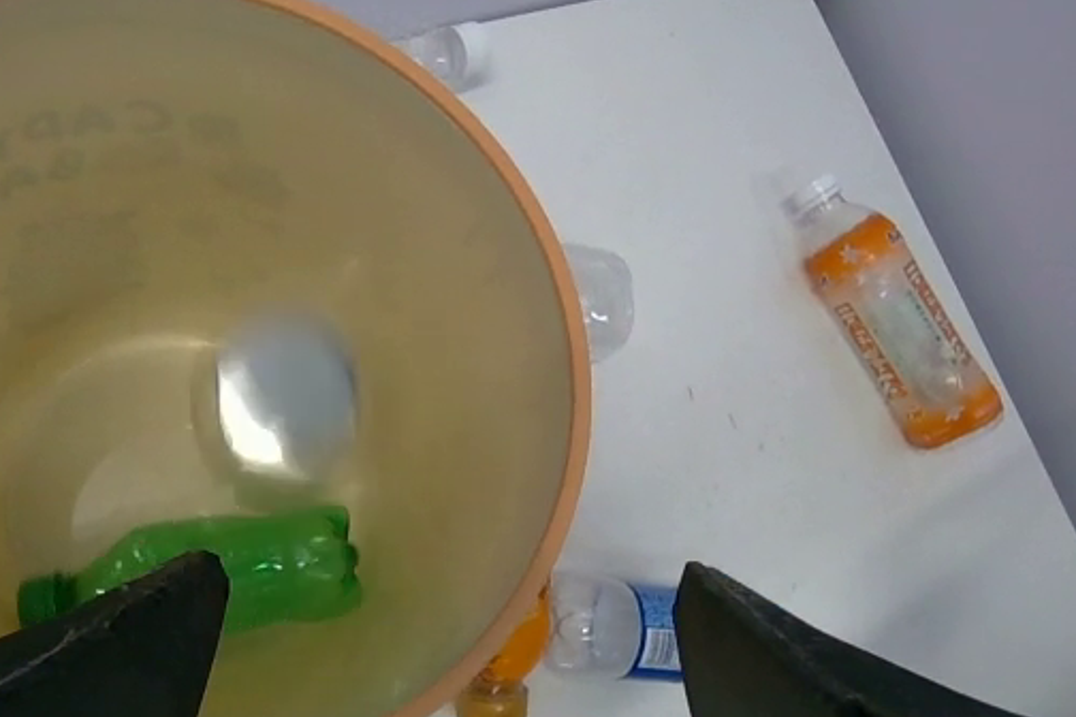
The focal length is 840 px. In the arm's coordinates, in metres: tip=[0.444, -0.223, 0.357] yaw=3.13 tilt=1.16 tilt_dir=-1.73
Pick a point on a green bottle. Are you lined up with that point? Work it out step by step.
Green bottle: at (289, 590)
Spot straight below the gripper: (268, 654)
Offset right in the picture ≈ -0.003 m
Offset up in the picture ≈ 0.022 m
Picture right, in the arm's axes = (cos(yaw), sin(yaw)) = (cos(3.13), sin(3.13)) = (-1.000, 0.012)
Picture up, in the arm's axes = (-sin(yaw), cos(yaw)) = (-0.012, -1.000)
Move = offset right × picture right + offset up × picture up = -0.003 × (-1.000, 0.012) + 0.022 × (-0.012, -1.000) = (0.003, -0.022) m
Target = tip + move = (0.444, -0.223) + (0.003, -0.022) = (0.447, -0.245) m
Distance to move = √(0.003² + (-0.022)²) = 0.022 m
Lined up (within 0.02 m)? 0.022 ≥ 0.02, so no
